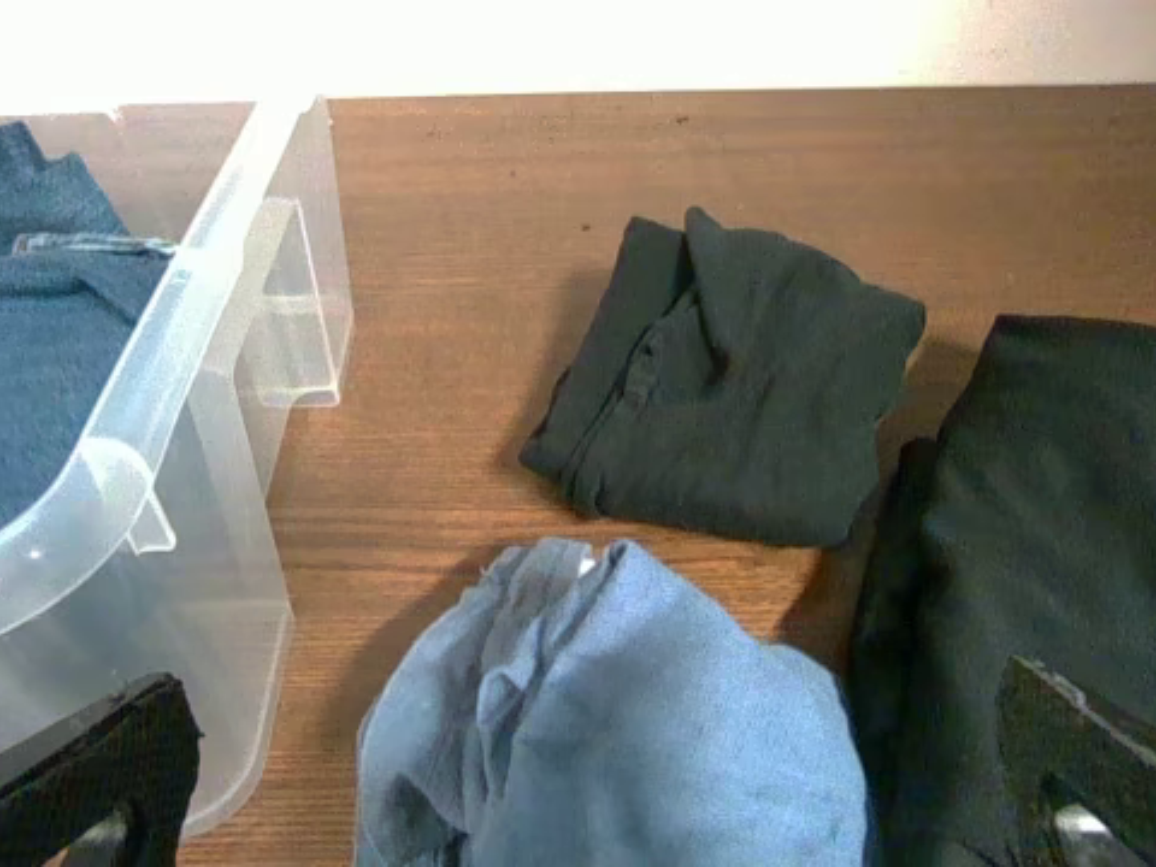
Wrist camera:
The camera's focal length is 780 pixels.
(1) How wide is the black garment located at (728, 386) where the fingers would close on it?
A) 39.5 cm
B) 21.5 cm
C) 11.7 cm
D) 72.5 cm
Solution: C
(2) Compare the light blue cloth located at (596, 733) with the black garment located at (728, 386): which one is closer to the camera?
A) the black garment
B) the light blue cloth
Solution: B
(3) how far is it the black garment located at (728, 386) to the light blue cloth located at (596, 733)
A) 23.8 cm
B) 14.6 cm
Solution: B
